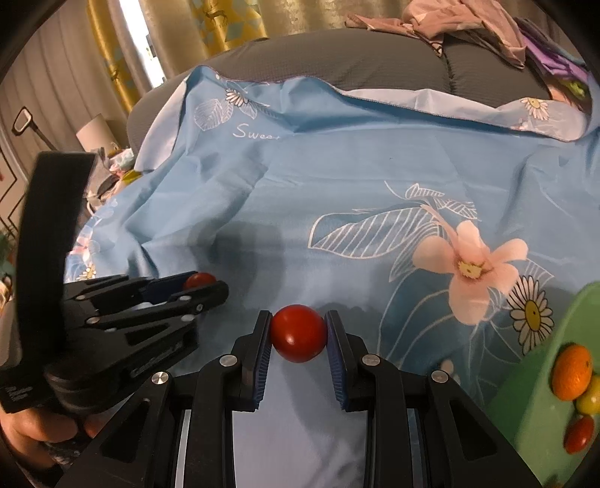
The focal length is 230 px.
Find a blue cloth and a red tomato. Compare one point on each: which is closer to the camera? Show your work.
Blue cloth: pixel (294, 190), depth: about 24.1 cm
Red tomato: pixel (299, 331), depth: about 10.2 cm
Depths: 10.2 < 24.1
Closer to the camera: red tomato
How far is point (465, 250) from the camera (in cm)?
14.3
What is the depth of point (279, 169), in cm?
28.4
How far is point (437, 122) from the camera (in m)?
0.29
